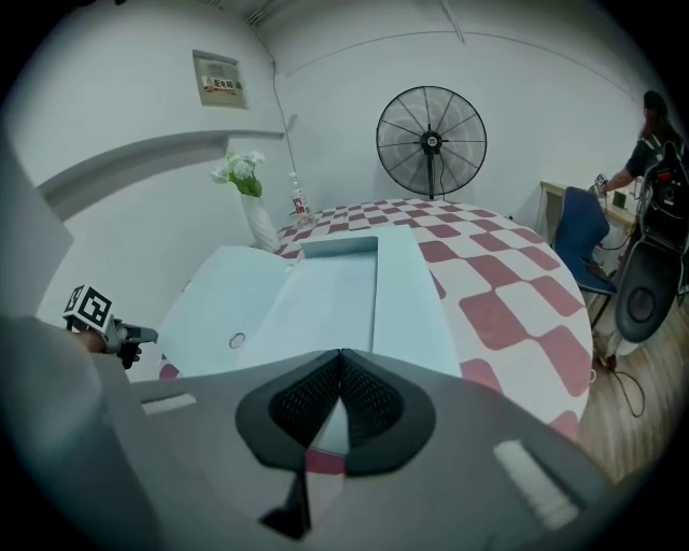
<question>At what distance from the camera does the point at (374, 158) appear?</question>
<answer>Maybe 1.272 meters.</answer>
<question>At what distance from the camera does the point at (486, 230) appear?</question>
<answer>Maybe 0.313 meters.</answer>
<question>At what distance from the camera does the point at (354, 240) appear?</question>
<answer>Maybe 0.315 meters.</answer>
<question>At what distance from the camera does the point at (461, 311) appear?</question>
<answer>Maybe 0.173 meters.</answer>
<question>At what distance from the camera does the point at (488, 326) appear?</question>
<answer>Maybe 0.144 meters.</answer>
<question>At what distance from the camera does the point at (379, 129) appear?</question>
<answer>Maybe 0.910 meters.</answer>
